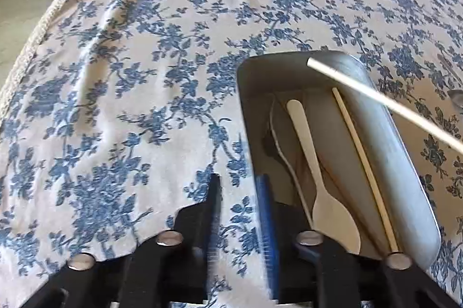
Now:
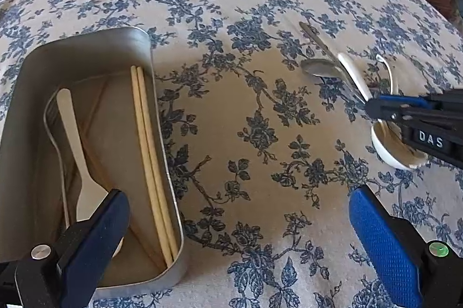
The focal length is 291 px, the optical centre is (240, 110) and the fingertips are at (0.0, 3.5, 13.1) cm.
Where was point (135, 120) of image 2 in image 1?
[351, 138]
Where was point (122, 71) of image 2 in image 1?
[317, 88]
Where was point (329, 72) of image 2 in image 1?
out of view
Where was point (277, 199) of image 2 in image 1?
[451, 206]
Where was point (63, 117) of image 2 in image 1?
[298, 130]
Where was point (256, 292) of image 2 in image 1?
[443, 276]
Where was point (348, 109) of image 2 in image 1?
out of view
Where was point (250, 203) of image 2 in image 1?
[436, 209]
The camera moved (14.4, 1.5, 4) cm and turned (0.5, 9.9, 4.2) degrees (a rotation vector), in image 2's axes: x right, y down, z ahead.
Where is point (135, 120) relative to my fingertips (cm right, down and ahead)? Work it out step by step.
Match in image 1: (351, 138)
Lens distortion: small
Corrected for the turn = (351, 138) rotated by (-0.5, -9.9, -4.2) degrees = (298, 133)
Disparity in x = 298 - 135 = 163 px
Pixels from centre = 298 - 240 = 58 px
Depth = (focal length * move right - pixels from centre * move ahead) / disparity = (291 * 14.4 - 58 * 4) / 163 = (4190.4 - 232) / 163 = 3958.4 / 163 = 24.3 cm
Right of the camera: about -9.2 cm
Down from the camera: about 0.9 cm
From the fingertips = (right, down, depth) - fingertips = (-9.2, 0.9, 24.3) - (0.0, 3.5, 13.1) = (-9.2, -2.6, 11.2) cm
Between the fingers? no
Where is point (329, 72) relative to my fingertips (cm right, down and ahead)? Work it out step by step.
Match in image 1: out of view, so can't triangulate
Depth: about 30.4 cm
Right of the camera: about 9.7 cm
Down from the camera: about -4.2 cm
From the fingertips = (right, down, depth) - fingertips = (9.7, -4.2, 30.4) - (0.0, 3.5, 13.1) = (9.7, -7.7, 17.3) cm
Between the fingers? no
